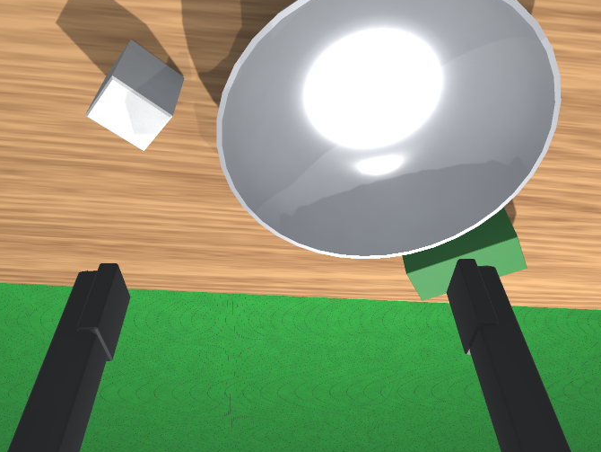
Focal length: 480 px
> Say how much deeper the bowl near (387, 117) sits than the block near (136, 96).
6.2 cm
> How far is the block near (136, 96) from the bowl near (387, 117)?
16.3 cm
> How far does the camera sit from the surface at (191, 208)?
39.3 cm
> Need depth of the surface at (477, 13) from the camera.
25.8 cm
